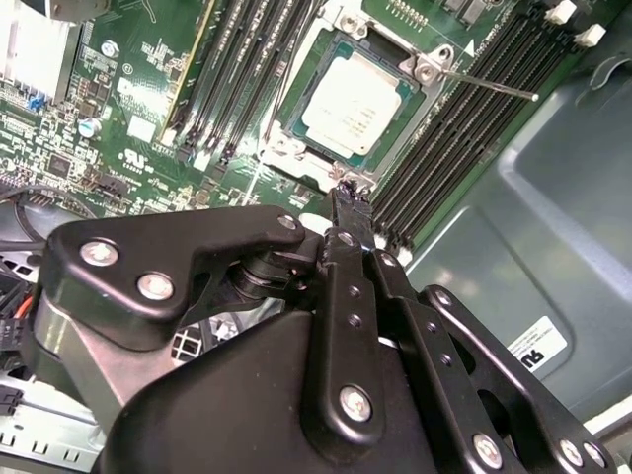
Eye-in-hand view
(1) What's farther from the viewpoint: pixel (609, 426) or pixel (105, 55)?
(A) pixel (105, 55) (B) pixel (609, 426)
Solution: (A)
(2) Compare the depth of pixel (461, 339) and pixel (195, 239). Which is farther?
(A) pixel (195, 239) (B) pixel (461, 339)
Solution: (B)
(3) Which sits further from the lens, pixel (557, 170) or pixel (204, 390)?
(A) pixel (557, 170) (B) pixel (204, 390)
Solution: (A)
